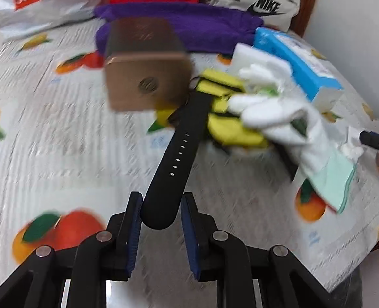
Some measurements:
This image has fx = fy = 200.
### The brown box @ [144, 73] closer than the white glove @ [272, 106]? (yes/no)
no

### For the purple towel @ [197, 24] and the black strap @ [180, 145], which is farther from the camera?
the purple towel

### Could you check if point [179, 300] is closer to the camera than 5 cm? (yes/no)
no

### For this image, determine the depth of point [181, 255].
12.7 cm

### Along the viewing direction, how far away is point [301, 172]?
19.3 cm

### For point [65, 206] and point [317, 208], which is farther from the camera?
point [317, 208]

